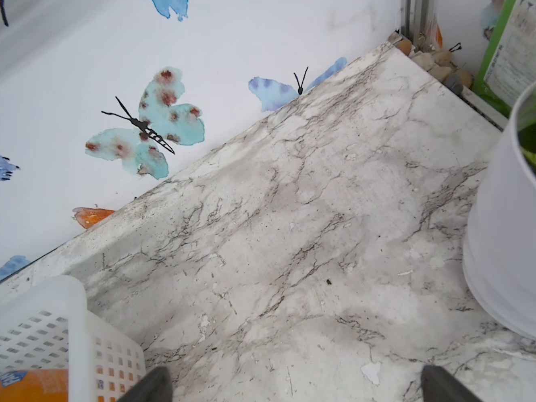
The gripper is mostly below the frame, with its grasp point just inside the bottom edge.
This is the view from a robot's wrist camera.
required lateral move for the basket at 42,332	Left
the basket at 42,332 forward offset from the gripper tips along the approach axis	10.7 cm
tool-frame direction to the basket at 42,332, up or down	Down
